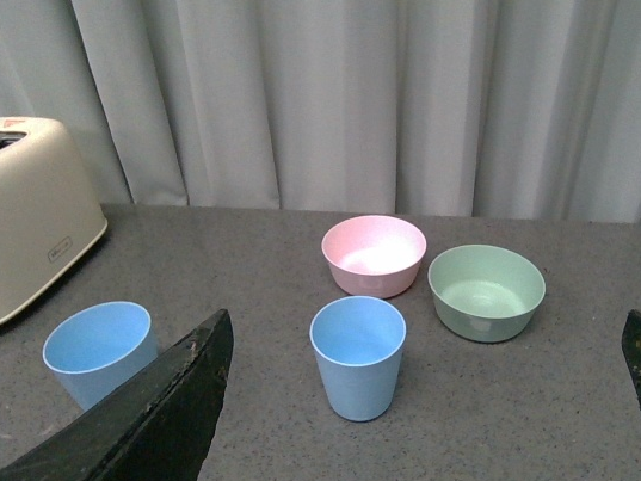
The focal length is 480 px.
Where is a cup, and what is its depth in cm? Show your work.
Pixel: (358, 330)
Endpoints: (357, 296), (357, 420)
Apparent size = 420 - 296 = 124 px
True size: about 10.2 cm
Distance from the camera = focal length * true size / apparent size = 480 * 10.2 / 124 = 39.5 cm
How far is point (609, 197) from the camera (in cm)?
69.7
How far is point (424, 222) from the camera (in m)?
0.690
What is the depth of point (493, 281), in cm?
54.3
